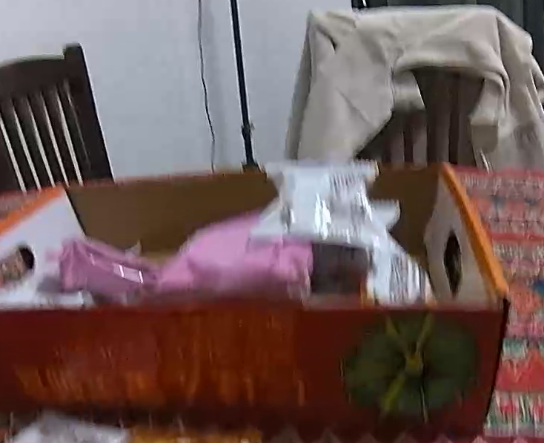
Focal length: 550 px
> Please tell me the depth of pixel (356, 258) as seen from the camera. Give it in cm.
25.8 centimetres from the camera.
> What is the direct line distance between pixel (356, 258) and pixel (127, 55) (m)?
Close to 1.349 metres.
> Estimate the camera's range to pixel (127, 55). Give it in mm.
It's 1441 millimetres away.
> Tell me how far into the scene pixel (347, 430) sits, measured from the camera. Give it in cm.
I'd estimate 23.9 centimetres.
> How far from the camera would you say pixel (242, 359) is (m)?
0.231 metres or so.
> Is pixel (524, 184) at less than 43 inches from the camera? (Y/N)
Y
